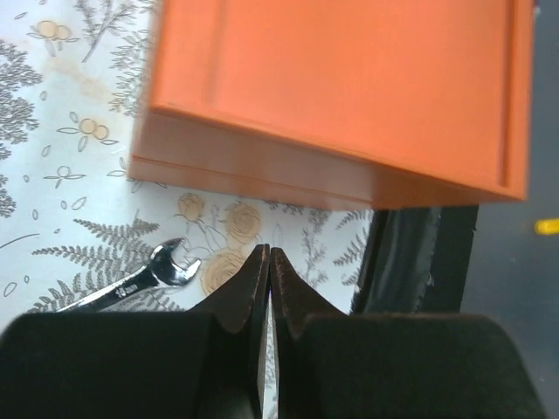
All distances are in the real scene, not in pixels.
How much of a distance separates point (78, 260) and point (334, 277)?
0.188 metres

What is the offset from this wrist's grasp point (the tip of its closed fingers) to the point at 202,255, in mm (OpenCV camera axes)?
(-48, 12, 89)

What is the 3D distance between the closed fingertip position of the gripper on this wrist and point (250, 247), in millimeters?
106

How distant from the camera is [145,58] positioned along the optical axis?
0.750ft

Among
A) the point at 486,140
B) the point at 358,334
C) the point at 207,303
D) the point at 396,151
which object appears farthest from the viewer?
the point at 486,140

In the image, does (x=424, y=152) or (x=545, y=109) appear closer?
(x=424, y=152)

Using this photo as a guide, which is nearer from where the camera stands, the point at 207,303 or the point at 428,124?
the point at 207,303

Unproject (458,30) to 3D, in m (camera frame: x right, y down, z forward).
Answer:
(0.079, -0.077, 0.144)

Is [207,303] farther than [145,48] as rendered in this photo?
No

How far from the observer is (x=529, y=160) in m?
0.413

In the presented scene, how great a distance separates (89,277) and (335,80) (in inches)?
7.20

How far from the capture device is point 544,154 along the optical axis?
0.427 metres

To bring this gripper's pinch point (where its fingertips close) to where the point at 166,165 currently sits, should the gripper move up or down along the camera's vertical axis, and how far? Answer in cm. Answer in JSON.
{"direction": "up", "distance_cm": 4.0}

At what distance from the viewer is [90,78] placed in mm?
212

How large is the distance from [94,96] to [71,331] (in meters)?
0.220

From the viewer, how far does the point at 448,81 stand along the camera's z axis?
14.0 centimetres

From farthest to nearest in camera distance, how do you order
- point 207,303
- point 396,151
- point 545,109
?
point 545,109, point 396,151, point 207,303

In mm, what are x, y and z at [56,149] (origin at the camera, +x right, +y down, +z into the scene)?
(-130, -38, 203)

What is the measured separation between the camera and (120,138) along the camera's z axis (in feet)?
0.718

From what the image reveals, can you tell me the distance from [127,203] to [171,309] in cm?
7.5

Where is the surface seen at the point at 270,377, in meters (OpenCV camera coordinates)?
(-0.001, 0.054, 0.112)

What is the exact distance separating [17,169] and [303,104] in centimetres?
17.9

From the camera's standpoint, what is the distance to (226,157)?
135 millimetres

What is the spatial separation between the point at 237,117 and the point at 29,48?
181mm

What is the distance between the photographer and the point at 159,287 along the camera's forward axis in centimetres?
22.5

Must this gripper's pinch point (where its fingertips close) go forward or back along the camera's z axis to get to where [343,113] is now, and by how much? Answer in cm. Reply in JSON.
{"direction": "back", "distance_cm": 3.2}

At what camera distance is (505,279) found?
38.4cm
